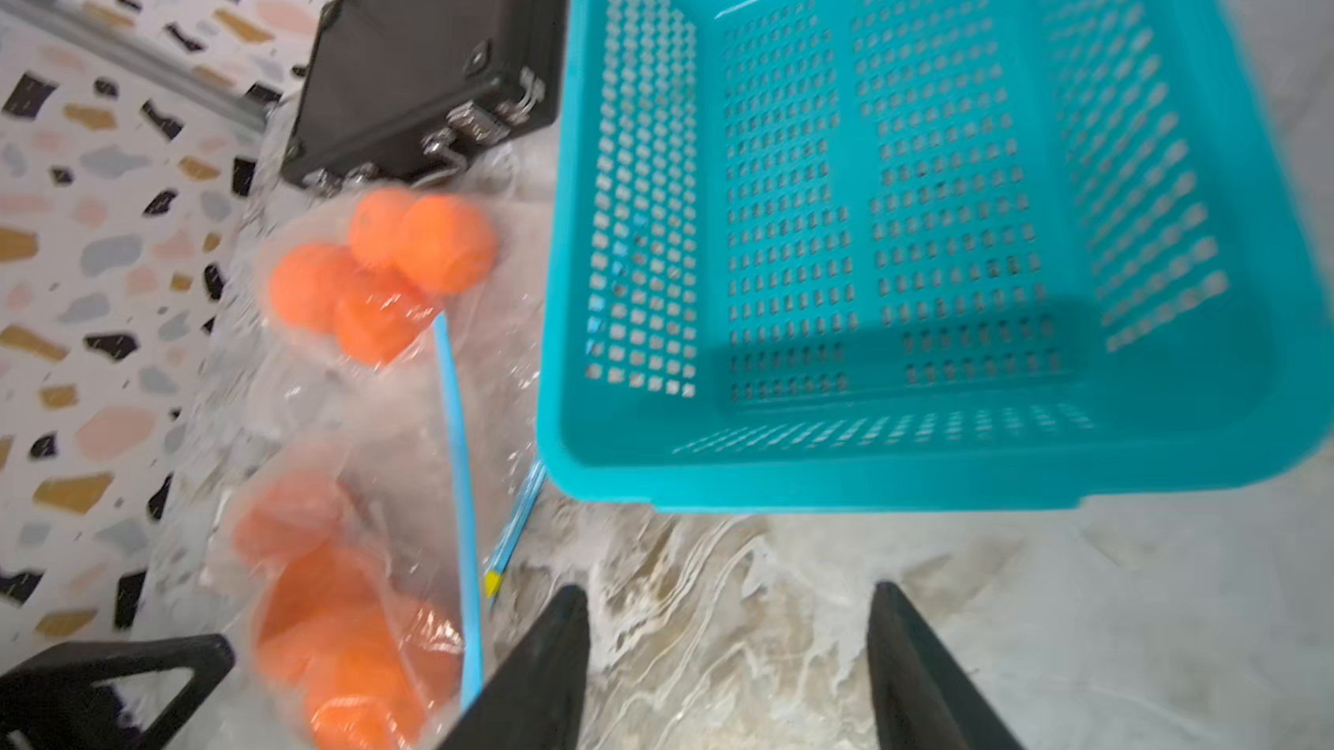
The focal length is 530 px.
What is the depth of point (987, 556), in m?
0.237
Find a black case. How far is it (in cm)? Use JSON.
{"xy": [436, 47], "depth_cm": 44.1}
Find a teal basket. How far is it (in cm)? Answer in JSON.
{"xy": [931, 268], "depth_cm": 27.7}
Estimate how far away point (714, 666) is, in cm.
27.7
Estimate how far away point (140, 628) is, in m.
0.533
